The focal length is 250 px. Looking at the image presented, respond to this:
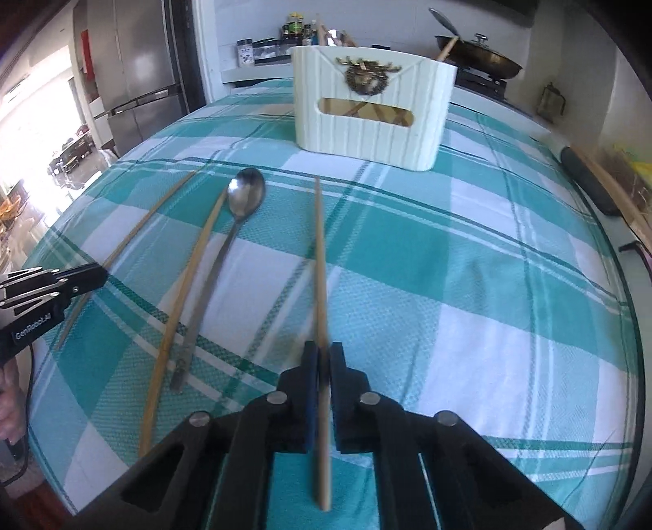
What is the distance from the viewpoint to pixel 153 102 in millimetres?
675

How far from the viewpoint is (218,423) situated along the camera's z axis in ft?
0.22

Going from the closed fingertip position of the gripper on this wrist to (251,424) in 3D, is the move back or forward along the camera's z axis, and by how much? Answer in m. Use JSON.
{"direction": "back", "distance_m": 0.066}

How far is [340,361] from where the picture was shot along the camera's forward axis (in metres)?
0.10

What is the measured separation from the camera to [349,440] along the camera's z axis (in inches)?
2.53

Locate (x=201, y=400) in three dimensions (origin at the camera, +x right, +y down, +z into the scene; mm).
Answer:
(-63, 62, 110)

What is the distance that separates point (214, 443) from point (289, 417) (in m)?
0.03

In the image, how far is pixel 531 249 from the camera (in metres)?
0.17

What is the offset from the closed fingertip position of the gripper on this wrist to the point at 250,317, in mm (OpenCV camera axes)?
(-42, -16, 11)

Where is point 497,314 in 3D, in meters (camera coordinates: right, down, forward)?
(0.119, 0.022, 0.138)

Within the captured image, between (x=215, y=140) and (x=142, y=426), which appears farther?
(x=215, y=140)

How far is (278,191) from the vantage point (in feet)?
0.69

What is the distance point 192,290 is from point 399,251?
0.14 meters

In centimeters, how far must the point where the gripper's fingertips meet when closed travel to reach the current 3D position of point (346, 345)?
1.2

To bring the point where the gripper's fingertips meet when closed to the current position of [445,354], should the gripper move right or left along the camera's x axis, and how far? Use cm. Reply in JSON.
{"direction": "right", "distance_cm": 6.9}

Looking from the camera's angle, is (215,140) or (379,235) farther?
(215,140)

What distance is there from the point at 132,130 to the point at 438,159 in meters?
1.44

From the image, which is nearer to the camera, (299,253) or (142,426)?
(142,426)

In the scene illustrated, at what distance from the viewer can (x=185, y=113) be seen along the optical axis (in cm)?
69.3

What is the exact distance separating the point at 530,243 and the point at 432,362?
17.3 centimetres

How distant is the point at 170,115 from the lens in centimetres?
71.8

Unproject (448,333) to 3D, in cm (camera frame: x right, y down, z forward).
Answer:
(7.5, 3.1, 13.3)

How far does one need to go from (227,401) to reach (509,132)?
27.80 inches

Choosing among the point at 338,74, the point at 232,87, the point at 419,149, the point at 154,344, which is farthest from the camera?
the point at 232,87

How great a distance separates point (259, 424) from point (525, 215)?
304mm

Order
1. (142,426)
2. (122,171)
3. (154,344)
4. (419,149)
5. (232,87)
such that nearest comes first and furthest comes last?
(142,426) → (154,344) → (419,149) → (122,171) → (232,87)

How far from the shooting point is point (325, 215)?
0.621ft
